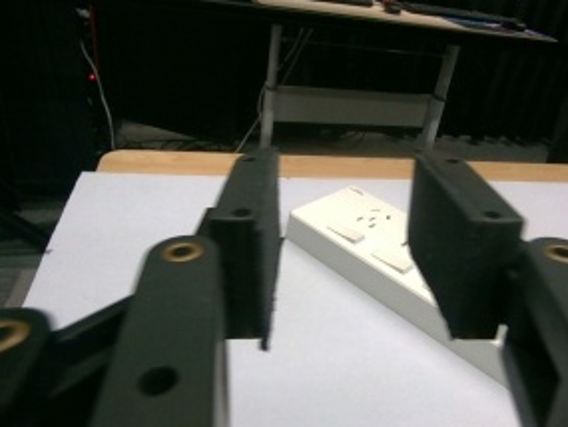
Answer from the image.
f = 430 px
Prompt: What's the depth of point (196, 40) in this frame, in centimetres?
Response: 177.4

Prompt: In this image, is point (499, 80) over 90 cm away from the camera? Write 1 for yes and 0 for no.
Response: 1

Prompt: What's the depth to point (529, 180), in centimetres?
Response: 56.7

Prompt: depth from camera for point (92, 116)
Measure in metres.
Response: 1.449

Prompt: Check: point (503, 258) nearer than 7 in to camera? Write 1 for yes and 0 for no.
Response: 1

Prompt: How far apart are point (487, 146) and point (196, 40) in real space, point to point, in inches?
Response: 66.6

